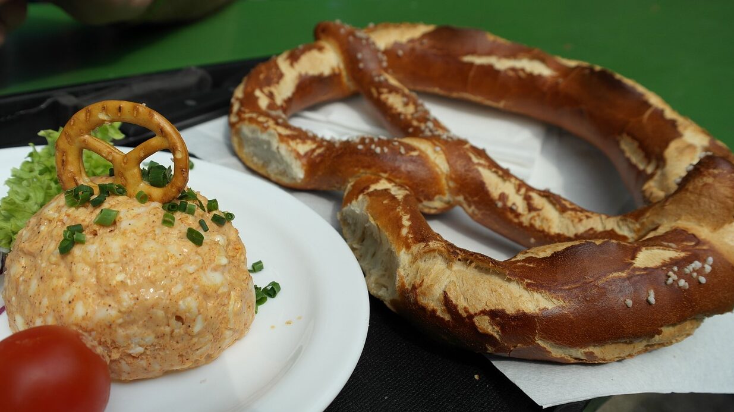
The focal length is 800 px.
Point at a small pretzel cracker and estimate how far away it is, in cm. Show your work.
Location: (115, 156)
Edge pixels: (59, 138), (188, 160)
Size in the image = sqrt((188 - 59)^2 + (160 - 138)^2) = 131 px
Actual size ≈ 4.6 cm
Distance = focal length * actual size / size in the image = 800 * 4.6 / 131 = 28.1 cm
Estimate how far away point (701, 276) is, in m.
0.322
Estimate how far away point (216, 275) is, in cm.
28.1
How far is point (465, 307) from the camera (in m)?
0.307
